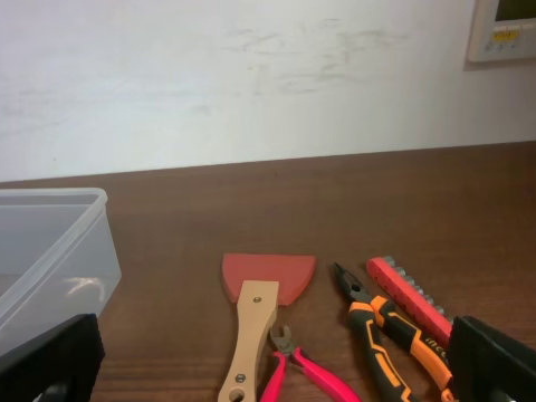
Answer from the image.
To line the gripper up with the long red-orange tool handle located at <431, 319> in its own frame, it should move 126mm to the right and 134mm down.
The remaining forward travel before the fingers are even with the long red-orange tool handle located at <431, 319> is 149mm.
